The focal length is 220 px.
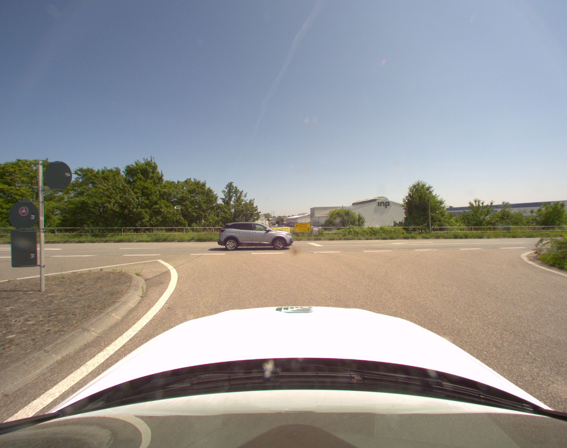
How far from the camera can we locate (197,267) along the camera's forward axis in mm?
7779

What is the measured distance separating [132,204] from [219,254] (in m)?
18.6

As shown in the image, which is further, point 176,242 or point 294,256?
point 176,242

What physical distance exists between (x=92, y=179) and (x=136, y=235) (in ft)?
29.1

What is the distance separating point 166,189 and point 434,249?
27.2m

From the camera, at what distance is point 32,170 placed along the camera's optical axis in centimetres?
2734

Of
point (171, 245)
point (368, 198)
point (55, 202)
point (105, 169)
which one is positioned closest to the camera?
point (171, 245)

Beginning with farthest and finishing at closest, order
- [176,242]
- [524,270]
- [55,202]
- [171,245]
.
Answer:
[55,202] > [176,242] > [171,245] > [524,270]

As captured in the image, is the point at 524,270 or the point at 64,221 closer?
the point at 524,270

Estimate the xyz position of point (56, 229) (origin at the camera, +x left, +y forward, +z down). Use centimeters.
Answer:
(2286, 2349, 54)

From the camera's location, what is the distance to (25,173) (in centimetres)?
2548

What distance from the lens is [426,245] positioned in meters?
15.1

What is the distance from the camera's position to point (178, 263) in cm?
858

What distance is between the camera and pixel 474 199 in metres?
30.6

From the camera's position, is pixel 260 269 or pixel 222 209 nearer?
pixel 260 269

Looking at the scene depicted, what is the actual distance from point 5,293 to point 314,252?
9905mm

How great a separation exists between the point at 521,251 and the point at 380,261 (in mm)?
9482

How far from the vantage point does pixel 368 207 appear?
197 ft

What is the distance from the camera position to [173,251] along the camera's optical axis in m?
12.6

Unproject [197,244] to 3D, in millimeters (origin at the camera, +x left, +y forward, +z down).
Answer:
(6677, 17700, 1539)

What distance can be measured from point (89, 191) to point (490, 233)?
4823cm

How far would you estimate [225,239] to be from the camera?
498 inches

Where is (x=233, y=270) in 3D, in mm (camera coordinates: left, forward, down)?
(1568, 7119, 1453)
